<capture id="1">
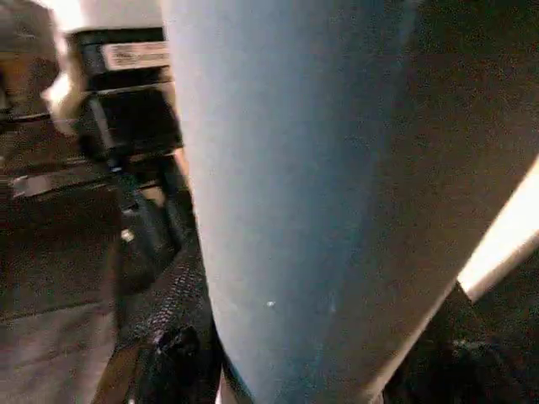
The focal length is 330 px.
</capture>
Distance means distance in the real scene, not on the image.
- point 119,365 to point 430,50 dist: 7.1 cm
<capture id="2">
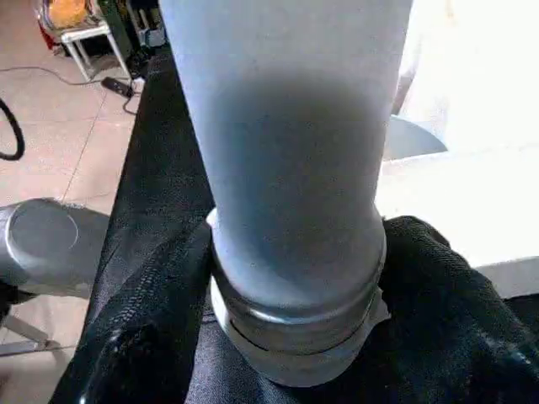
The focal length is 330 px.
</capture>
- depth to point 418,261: 7.9 cm
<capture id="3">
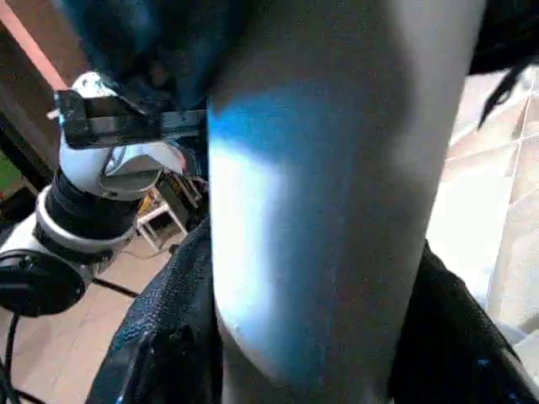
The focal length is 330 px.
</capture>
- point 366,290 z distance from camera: 6.0 cm
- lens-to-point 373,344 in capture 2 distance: 15.4 cm
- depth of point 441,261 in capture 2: 7.6 cm
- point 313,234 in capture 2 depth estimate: 7.1 cm
